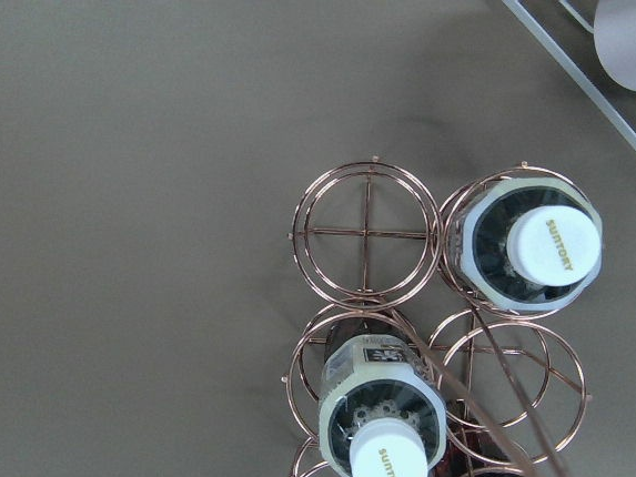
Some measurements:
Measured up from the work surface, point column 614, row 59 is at 0.075 metres.
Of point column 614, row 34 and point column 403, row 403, point column 403, row 403 is higher.
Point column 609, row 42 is 0.078 metres above the work surface.
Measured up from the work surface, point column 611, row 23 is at 0.086 metres.
